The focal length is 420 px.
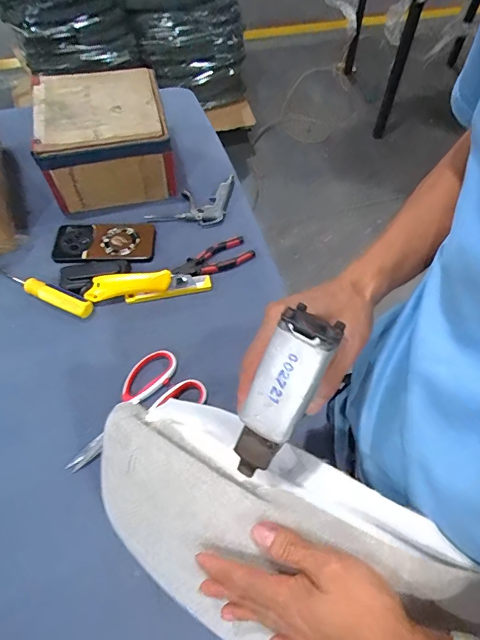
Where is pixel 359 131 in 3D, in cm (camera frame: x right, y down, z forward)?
(57.9, -91.3, 202.0)

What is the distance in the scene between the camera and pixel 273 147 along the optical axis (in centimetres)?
200.5

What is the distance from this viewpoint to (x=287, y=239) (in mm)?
1737

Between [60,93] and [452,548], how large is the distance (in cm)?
85.5

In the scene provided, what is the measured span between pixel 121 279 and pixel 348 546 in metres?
0.488

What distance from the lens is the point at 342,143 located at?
6.565ft

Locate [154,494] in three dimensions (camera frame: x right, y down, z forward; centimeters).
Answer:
(-7.7, 15.6, 37.4)

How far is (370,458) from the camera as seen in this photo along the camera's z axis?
0.364 metres

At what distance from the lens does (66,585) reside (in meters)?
0.442

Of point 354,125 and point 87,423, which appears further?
point 354,125

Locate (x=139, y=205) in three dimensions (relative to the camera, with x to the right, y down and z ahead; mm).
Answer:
(-186, -212, 769)

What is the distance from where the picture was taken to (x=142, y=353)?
606mm

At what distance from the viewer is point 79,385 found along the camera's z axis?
575 millimetres

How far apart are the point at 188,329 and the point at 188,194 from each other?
0.295 m

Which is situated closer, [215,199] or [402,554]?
[402,554]

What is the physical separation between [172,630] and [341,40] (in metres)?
2.603

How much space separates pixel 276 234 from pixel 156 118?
3.496ft

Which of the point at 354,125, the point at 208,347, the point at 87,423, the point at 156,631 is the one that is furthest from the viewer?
the point at 354,125

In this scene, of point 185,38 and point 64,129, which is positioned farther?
point 185,38

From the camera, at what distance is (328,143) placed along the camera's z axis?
2.009 m

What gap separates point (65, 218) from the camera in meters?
0.738

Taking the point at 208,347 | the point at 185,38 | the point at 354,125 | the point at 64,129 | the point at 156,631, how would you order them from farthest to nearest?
the point at 354,125 → the point at 185,38 → the point at 64,129 → the point at 208,347 → the point at 156,631

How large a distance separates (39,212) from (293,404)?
0.631 m
